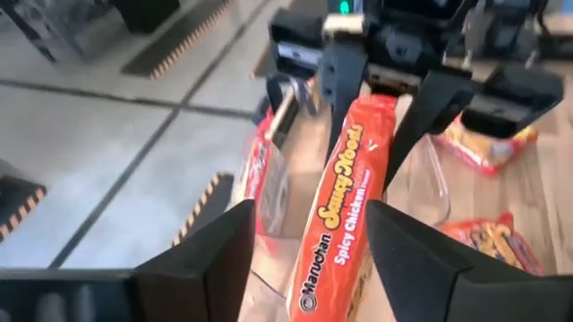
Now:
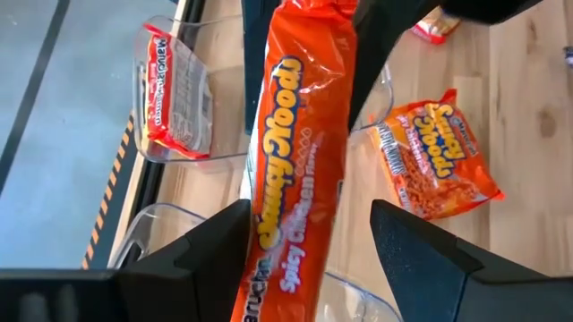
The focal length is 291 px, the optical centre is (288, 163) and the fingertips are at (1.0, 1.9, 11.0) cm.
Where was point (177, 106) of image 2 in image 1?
[265, 192]
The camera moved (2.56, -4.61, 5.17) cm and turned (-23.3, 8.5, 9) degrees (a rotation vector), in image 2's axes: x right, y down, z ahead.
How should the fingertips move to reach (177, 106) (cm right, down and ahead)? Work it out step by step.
Same point in image 1: (265, 192)
Lens distortion: small
Corrected for the turn = (265, 192) rotated by (23.3, -8.5, -9) degrees = (214, 77)
Parallax in x = 214 - 177 = 37 px
Pixels from centre = 214 - 288 = -74 px
Depth = (focal length * move right - pixels from centre * move ahead) / parallax = (291 * 2.56 - (-74) * 5.17) / 37 = (744.96 - (-382.58)) / 37 = 1127.54 / 37 = 30.5 cm
Right of the camera = (x - centre x) * depth / focal length = (177 - 288) * 30.5 / 291 = -11.6 cm
Down from the camera = (y - centre y) * depth / focal length = (106 - 163) * 30.5 / 291 = -6.0 cm
Offset = (right, down, depth) - fingertips = (-11.6, -6.0, 30.5) - (1.0, 1.9, 11.0) = (-12.6, -7.9, 19.5) cm
Is that point where the fingertips would close? no
